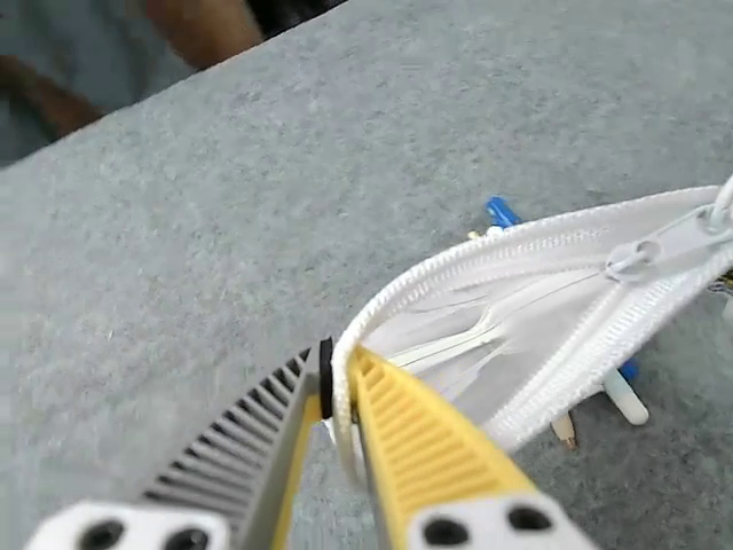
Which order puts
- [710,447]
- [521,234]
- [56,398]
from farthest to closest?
1. [56,398]
2. [710,447]
3. [521,234]

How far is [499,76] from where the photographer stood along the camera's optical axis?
36.1 centimetres

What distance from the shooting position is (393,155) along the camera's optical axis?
35.2cm

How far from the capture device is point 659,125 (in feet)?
1.066

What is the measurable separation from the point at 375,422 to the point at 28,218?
15.33 inches

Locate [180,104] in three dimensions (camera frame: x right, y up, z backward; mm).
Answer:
(-136, 128, -407)

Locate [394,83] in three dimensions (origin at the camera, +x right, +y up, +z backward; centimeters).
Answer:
(2.9, 13.4, -37.5)

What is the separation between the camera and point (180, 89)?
0.413 meters

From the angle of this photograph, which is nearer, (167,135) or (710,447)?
(710,447)

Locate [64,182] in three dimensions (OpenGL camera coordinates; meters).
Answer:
(-0.222, 0.066, -0.399)

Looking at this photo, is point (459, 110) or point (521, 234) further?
point (459, 110)

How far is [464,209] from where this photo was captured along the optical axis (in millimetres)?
328

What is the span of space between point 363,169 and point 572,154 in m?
0.133

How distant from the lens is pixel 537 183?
326 millimetres

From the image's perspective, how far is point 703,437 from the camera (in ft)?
0.852

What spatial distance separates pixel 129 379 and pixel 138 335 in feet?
0.094

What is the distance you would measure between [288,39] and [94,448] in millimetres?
323

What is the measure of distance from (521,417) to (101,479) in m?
0.269

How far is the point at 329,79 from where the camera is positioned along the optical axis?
0.388 metres

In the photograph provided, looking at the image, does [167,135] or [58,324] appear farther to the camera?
[167,135]

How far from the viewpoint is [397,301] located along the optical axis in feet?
0.429

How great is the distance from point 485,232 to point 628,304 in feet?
0.606

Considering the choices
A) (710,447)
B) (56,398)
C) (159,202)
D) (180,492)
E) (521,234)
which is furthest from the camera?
(159,202)
